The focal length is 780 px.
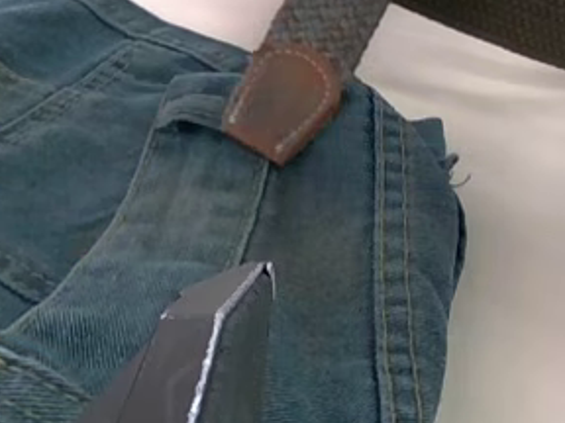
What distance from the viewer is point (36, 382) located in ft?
0.560

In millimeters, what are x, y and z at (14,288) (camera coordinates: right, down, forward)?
(-69, 20, 210)

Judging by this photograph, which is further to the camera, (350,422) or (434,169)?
(434,169)

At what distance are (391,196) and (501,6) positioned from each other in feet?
0.506

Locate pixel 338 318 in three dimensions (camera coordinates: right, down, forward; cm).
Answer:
(1.4, 2.8, 20.3)

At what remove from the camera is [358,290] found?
21.1cm

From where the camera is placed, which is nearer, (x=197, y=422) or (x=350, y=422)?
(x=197, y=422)

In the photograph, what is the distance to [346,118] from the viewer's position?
0.265 meters

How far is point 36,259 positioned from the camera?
22.1cm

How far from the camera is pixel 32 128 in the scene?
266 mm

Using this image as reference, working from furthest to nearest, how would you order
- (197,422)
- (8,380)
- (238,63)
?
(238,63), (8,380), (197,422)

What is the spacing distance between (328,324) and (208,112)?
98 mm

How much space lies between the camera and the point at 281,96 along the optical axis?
0.843 feet

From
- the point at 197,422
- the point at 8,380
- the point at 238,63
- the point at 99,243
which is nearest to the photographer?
the point at 197,422

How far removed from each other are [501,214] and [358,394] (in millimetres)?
110

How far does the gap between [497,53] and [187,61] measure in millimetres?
149

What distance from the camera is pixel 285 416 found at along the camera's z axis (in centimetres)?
17.8

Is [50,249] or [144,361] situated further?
[50,249]

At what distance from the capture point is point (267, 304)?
95 millimetres

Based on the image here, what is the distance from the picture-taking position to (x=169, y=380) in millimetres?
70

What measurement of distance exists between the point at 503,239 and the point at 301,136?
0.249ft

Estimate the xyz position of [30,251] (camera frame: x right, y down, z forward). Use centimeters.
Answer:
(-6.9, 1.1, 22.3)

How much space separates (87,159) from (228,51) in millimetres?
93
